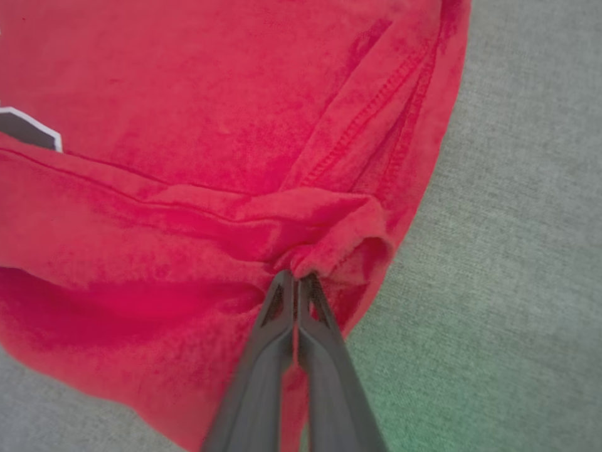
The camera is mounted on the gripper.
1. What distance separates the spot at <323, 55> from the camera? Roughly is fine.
13 cm
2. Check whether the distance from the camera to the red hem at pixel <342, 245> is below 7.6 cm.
No
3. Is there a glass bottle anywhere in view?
No, there's no glass bottle in view.
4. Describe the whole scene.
Red cloth with stitched seams covers much of the view, lying folded on a grey-green textured surface. Dark gripper fingers come in from the bottom and hold a bunched edge of the cloth. A small dark piece with a pale edge pokes out at the left.
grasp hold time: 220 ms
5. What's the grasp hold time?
The grasp hold time is 220 ms.
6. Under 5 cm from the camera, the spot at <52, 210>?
No
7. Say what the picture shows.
A gripper is pinching a fold of red fabric over a grey, textured surface.
